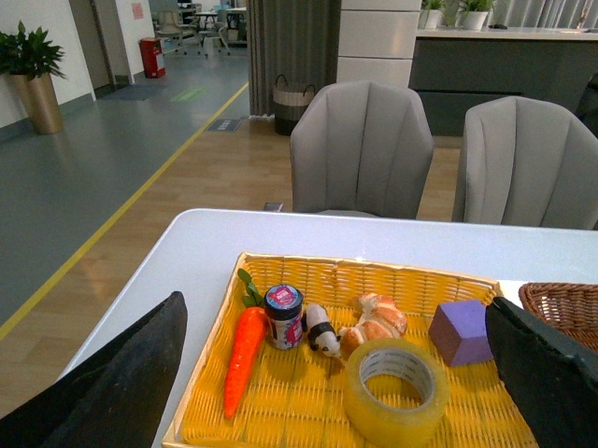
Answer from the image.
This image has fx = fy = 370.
Q: Based on the wrist camera image, which vertical direction must the end effector shift to point directly at the tape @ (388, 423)? Answer: down
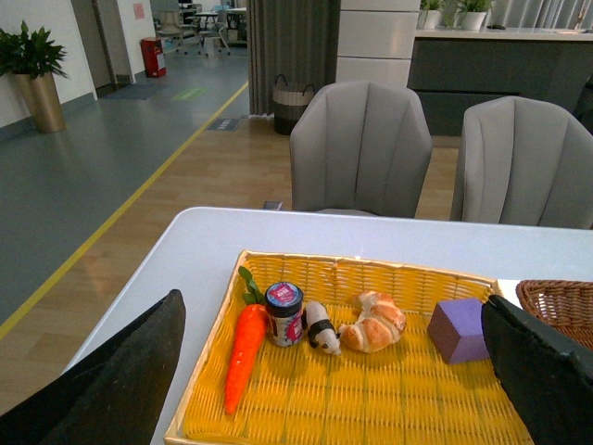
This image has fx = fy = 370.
Q: Based on the wrist camera image, which vertical direction must the end effector shift to point directly at the croissant? Answer: down
